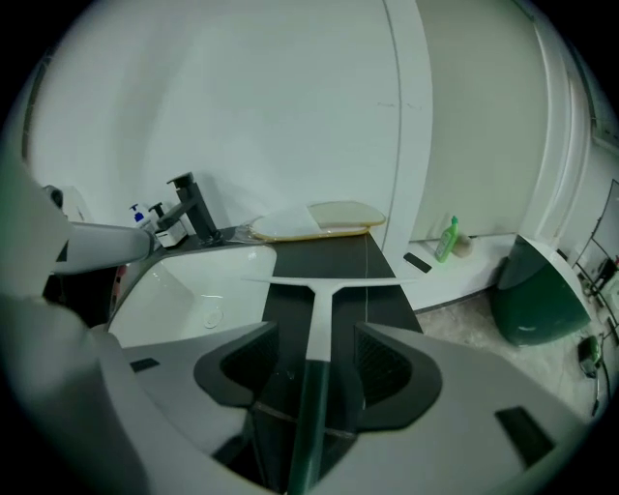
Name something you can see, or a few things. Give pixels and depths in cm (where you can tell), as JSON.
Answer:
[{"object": "green bin", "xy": [537, 291]}, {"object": "small green bottle", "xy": [447, 239], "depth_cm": 54.8}, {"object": "squeegee blade", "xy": [334, 281]}]

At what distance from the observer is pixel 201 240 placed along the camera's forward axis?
1.147 feet

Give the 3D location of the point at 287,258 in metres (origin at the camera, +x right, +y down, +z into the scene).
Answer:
(-0.044, 0.020, 0.268)

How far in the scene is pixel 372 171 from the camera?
31.2cm

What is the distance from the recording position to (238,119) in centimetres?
23.6

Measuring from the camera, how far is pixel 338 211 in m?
0.32

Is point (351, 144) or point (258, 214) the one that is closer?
point (351, 144)

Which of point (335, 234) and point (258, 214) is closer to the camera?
point (335, 234)

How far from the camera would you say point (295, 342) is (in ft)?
0.48

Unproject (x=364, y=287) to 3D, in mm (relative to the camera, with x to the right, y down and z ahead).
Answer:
(74, 56, 194)

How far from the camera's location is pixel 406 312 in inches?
6.15

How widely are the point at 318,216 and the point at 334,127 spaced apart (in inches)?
7.81

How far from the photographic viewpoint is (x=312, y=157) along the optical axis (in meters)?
0.30

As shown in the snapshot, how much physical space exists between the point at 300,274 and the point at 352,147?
293 mm

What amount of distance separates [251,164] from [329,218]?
0.22m

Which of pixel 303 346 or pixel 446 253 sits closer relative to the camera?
pixel 303 346

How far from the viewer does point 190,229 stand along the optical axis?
15.70 inches

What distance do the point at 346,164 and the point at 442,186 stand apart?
512 millimetres
